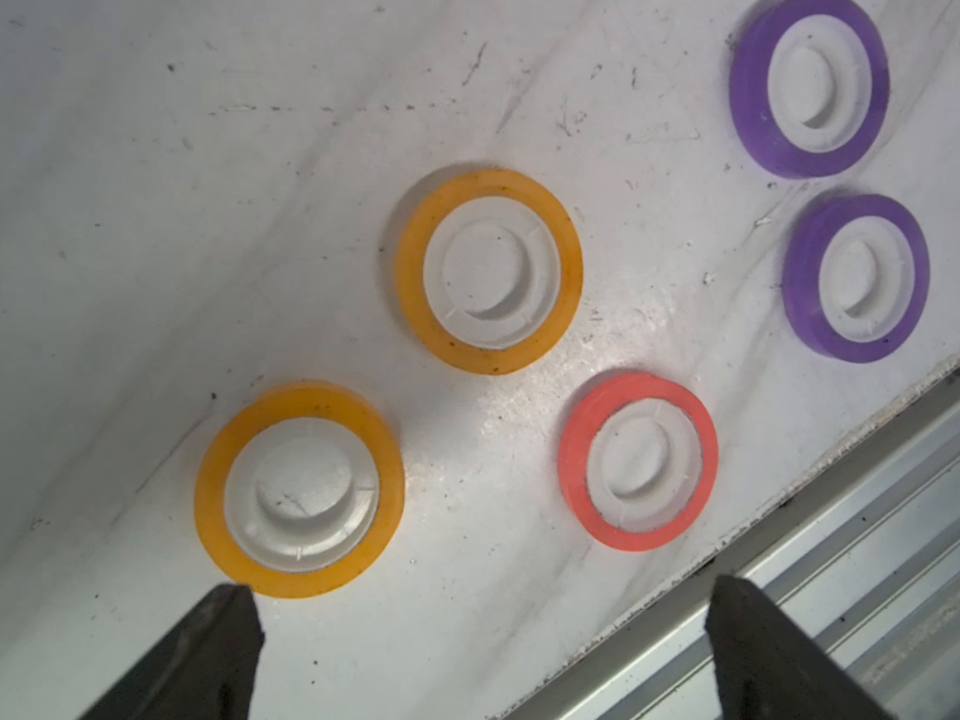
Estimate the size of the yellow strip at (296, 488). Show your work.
Physical size ≈ 5.3 cm
Edge pixels: (241, 412), (359, 574)
Size in the image = √((359 - 241)² + (574 - 412)²) = 200 px
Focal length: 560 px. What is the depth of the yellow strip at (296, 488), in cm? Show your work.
Distance = focal length · physical size / size in the image = 560 · 5.3 / 200 = 14.8 cm
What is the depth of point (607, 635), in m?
0.183
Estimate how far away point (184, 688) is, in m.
0.073
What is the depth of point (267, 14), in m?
0.139
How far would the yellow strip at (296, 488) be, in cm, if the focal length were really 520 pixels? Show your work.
Distance = focal length · physical size / size in the image = 520 · 5.3 / 200 = 13.8 cm
